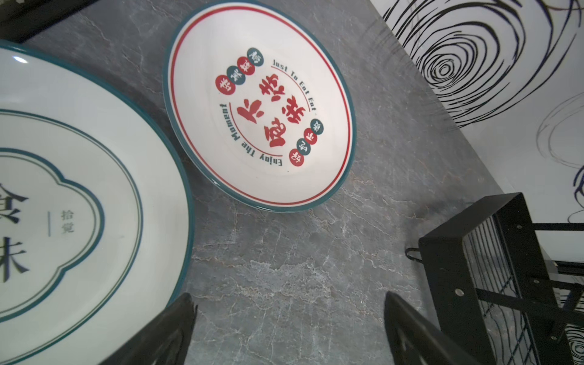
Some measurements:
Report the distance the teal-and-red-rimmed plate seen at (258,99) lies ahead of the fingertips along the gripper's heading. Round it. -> around 16 centimeters
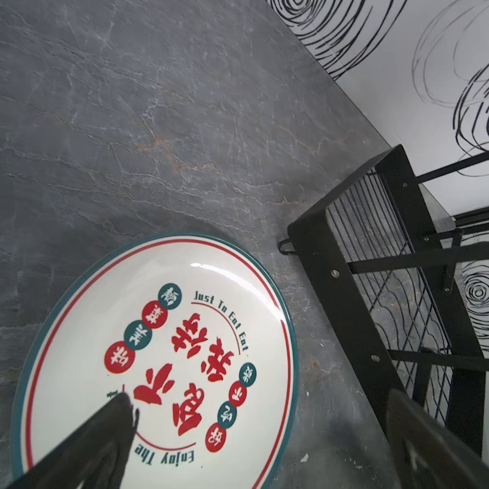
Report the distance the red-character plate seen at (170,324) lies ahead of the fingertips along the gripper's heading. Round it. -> around 10 centimeters
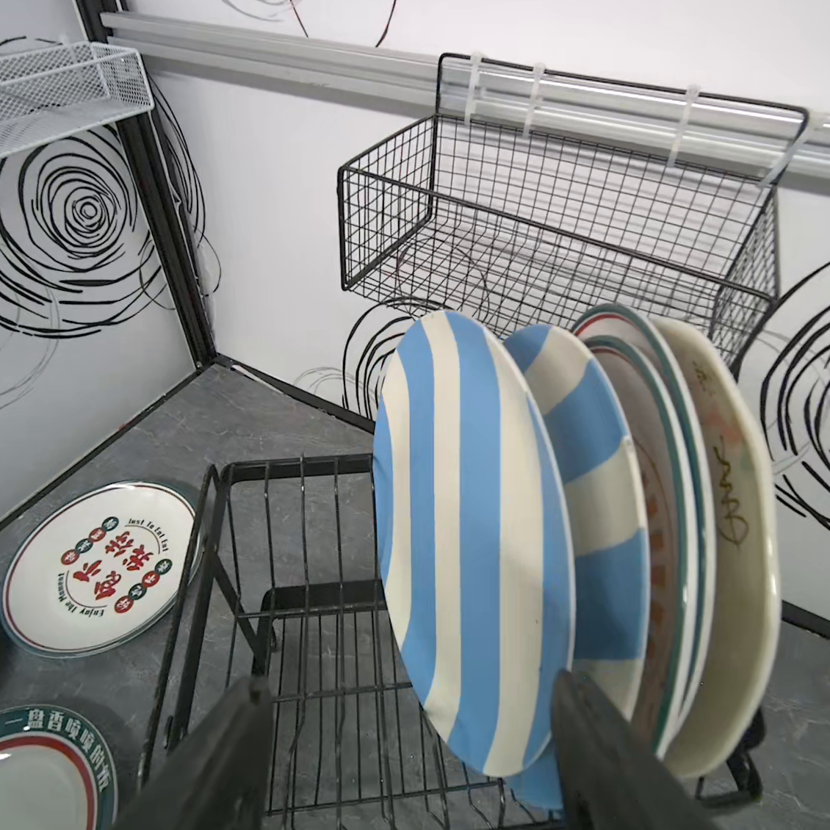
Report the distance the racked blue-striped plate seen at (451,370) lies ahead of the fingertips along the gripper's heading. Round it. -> around 13 centimeters
